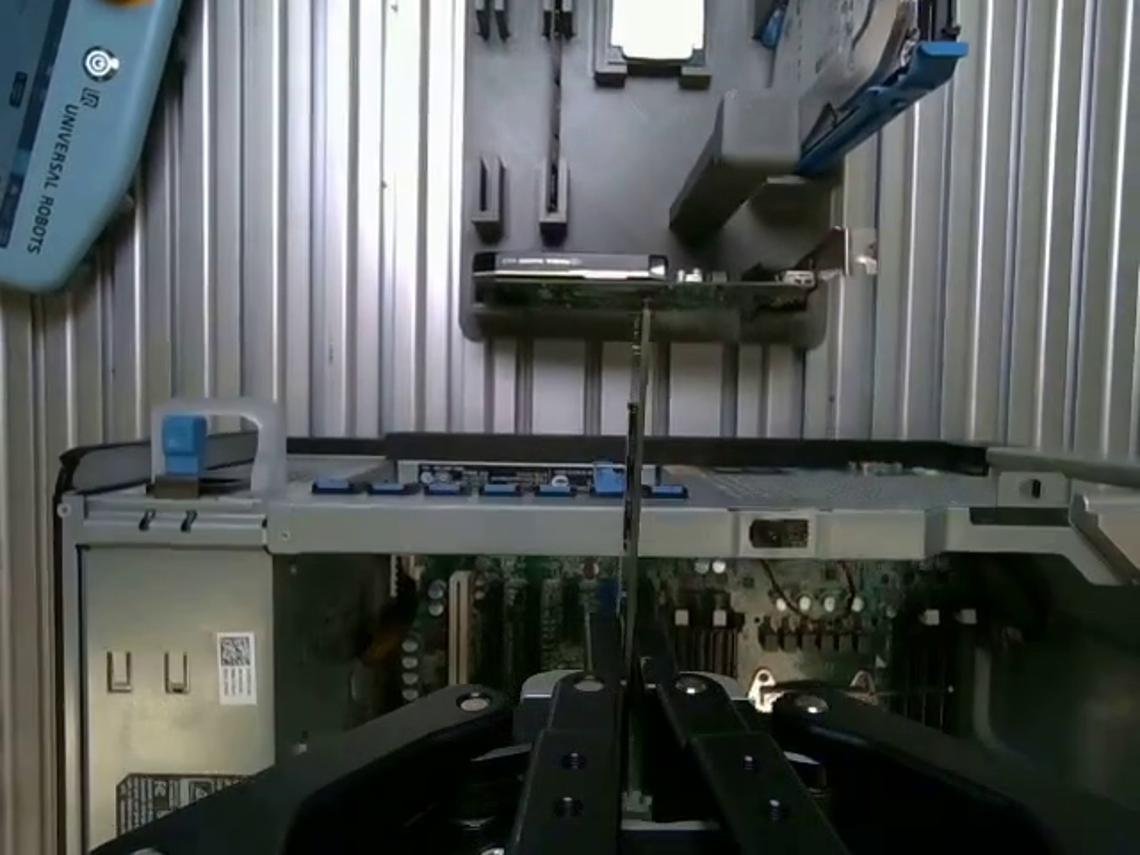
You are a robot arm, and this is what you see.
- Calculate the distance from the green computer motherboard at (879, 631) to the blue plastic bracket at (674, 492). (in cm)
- 21.1 centimetres.
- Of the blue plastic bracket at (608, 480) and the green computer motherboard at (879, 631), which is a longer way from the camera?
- The green computer motherboard.
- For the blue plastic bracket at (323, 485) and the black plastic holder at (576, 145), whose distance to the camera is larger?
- The black plastic holder.
